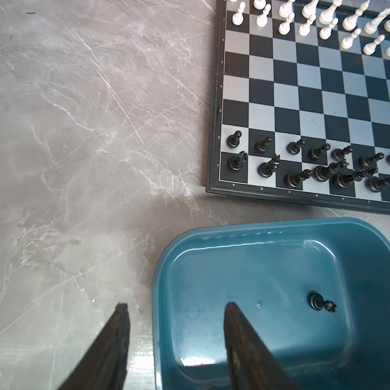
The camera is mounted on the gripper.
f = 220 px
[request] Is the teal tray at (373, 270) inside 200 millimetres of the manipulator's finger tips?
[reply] no
